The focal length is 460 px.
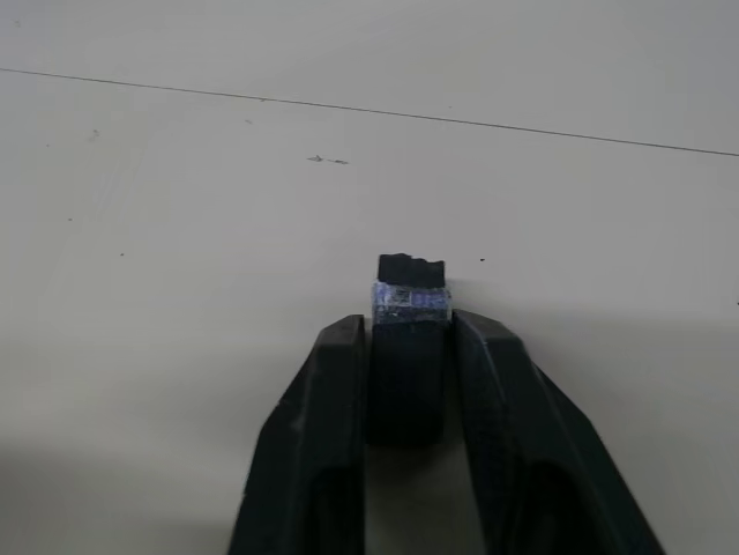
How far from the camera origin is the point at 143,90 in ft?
0.501

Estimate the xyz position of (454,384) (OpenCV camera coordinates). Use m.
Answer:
(0.019, 0.022, 0.096)

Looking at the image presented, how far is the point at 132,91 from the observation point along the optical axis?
6.02 inches

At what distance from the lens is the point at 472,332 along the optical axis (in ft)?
0.264

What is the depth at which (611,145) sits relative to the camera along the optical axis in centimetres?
13.7

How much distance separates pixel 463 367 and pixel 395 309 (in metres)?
0.017

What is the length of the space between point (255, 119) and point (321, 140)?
0.023 metres

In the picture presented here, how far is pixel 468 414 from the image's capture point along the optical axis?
0.081 m

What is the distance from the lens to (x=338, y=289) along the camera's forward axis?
0.361 ft

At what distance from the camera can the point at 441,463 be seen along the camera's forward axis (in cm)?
9.3

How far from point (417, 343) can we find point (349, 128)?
79 mm

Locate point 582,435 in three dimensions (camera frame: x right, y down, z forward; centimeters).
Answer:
(3.1, 2.2, 6.4)

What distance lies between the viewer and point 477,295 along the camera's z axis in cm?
10.9

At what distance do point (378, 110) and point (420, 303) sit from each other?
0.259ft

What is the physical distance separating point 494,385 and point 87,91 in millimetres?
162

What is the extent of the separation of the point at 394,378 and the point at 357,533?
0.029 meters

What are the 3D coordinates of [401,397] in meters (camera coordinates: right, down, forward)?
(0.007, 0.023, 0.087)

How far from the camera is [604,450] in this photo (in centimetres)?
6.4
